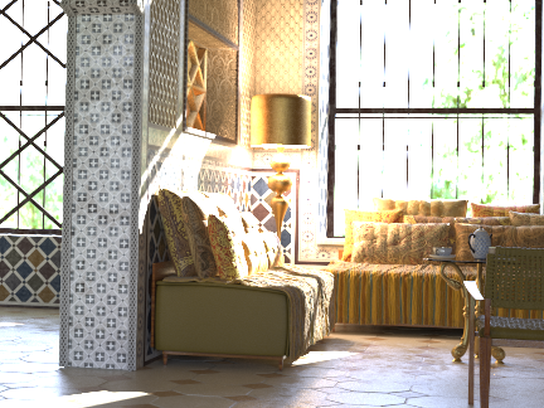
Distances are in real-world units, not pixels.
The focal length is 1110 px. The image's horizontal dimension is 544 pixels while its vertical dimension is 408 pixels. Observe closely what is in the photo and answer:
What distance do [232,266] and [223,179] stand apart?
3.02 m

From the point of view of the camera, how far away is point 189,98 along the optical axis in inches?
490

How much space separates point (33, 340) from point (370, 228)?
4.32m

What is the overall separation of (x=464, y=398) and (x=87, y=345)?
3262 millimetres

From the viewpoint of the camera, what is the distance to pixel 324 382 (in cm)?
931

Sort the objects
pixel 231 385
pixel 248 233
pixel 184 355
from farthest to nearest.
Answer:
1. pixel 248 233
2. pixel 184 355
3. pixel 231 385

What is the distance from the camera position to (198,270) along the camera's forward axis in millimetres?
10116

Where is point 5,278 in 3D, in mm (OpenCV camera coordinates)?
(-3648, 1025, 15182)

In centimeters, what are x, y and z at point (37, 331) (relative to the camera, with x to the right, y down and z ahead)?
(-262, 142, 1239)

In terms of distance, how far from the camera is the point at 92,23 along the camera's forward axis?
9.72 m

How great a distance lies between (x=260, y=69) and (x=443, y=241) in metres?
3.31

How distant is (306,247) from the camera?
14.4 meters

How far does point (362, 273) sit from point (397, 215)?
1.15m

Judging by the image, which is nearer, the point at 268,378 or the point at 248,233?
the point at 268,378

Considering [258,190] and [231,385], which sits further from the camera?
[258,190]

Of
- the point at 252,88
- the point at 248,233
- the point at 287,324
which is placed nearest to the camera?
the point at 287,324

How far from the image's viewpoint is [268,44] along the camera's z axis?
14.5 meters

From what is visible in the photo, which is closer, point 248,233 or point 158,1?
point 158,1

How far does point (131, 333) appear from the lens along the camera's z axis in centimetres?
962

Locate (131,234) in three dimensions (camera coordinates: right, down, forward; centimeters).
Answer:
(-122, 27, 962)

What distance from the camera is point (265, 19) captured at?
1454cm

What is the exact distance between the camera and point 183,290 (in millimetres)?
9947

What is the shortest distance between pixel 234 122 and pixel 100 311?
4.35 metres
